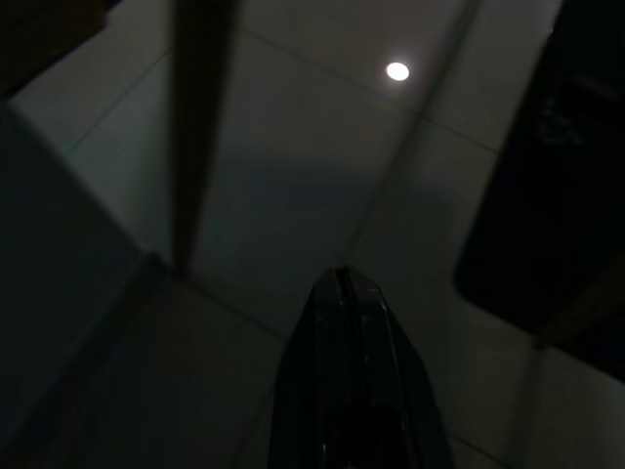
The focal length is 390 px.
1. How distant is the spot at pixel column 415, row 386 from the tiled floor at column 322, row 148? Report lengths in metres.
0.816
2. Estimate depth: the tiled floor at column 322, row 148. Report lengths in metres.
0.858
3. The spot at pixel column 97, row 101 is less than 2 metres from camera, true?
Yep.
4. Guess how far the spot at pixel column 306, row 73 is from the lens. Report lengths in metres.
0.920
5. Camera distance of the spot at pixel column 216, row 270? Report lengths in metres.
0.749
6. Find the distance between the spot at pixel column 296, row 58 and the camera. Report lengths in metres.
0.932
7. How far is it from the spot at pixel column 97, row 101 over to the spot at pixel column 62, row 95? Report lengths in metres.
0.074
